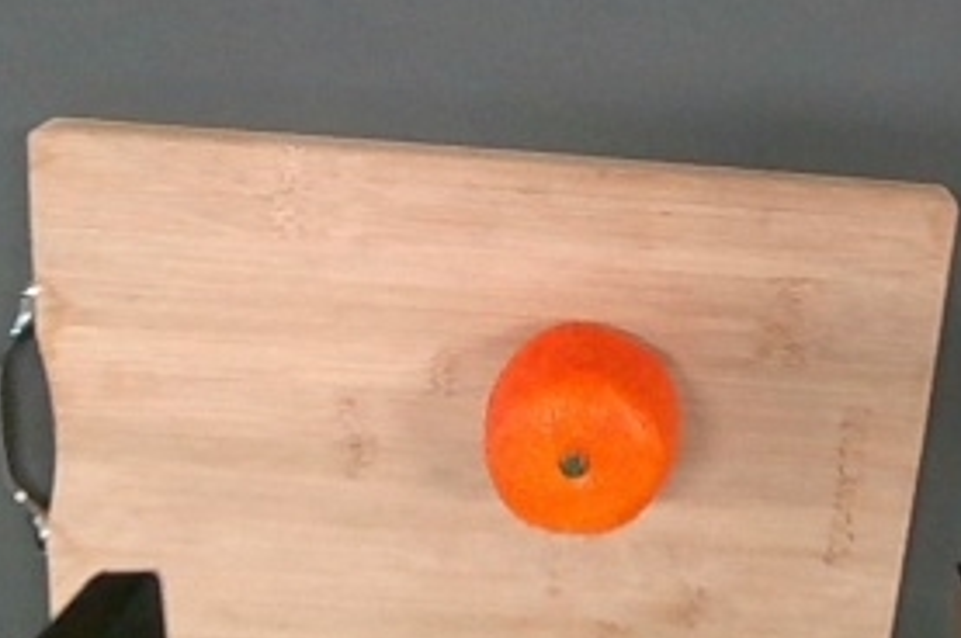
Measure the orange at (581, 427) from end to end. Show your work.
Actual size ≈ 7.1 cm
Edge pixels: (581, 324), (581, 532)
Apparent size = 532 - 324 = 208 px
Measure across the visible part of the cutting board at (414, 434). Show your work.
Actual size ≈ 32.7 cm
Edge pixels: (52, 408), (917, 470)
Apparent size = sqrt((917 - 52)^2 + (470 - 408)^2) = 867 px
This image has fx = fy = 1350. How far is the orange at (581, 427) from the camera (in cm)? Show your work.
Distance = focal length * actual size / apparent size = 1350 * 7.1 / 208 = 46.1 cm
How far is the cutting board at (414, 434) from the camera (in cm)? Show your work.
Distance = focal length * actual size / apparent size = 1350 * 32.7 / 867 = 50.9 cm
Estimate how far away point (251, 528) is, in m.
0.52
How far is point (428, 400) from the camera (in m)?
0.50
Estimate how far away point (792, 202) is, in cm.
48.1
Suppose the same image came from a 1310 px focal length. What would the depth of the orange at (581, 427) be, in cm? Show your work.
Distance = focal length * actual size / apparent size = 1310 * 7.1 / 208 = 44.7 cm
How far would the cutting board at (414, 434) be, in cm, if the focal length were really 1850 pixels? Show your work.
Distance = focal length * actual size / apparent size = 1850 * 32.7 / 867 = 69.8 cm
